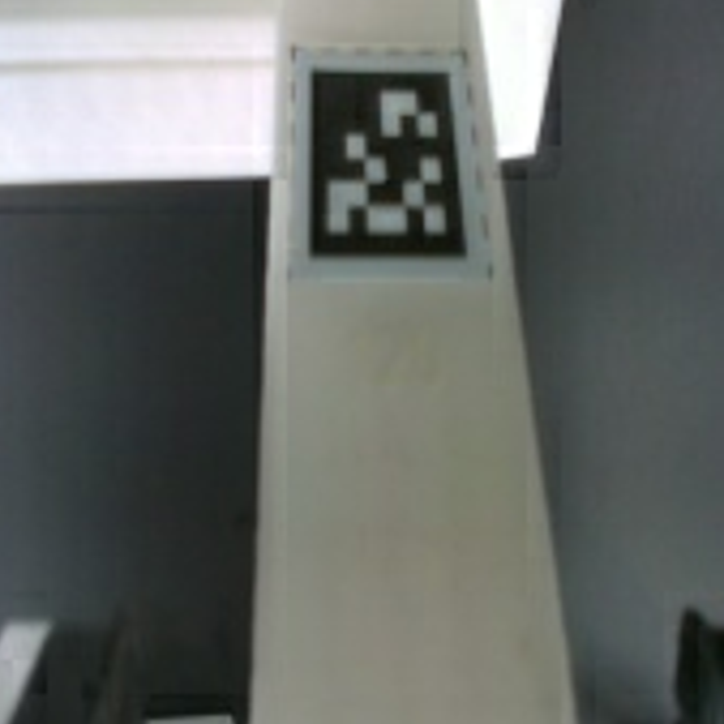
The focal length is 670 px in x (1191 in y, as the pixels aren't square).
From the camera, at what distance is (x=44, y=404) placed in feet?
0.880

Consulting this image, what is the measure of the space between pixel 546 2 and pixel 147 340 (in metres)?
0.163

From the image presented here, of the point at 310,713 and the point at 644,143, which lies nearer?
the point at 310,713

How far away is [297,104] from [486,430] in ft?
0.125

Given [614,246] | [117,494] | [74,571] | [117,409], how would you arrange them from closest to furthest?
[614,246] → [117,409] → [117,494] → [74,571]

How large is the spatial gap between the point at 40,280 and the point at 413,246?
0.630 feet

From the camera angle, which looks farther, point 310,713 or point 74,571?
point 74,571

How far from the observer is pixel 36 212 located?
0.222 metres

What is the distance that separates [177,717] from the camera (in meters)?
0.415

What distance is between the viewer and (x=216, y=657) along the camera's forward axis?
1.243 feet

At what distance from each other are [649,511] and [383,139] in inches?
10.63

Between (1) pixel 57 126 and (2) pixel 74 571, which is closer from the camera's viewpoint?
(1) pixel 57 126

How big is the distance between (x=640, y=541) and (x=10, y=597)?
1.015ft

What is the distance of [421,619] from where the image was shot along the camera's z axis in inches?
2.72

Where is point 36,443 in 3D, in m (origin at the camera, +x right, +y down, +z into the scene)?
(-0.134, 0.019, 0.280)

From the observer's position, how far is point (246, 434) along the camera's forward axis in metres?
0.282

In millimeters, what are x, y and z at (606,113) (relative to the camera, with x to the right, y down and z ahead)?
(76, -44, 210)

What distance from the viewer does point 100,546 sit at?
318 mm

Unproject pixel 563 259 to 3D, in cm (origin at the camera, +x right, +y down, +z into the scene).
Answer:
(7.1, -2.1, 23.9)

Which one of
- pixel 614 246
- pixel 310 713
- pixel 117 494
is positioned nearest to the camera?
pixel 310 713

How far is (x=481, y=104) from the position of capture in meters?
0.096

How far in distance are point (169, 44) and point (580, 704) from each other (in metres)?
0.361

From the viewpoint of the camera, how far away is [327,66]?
3.83 inches
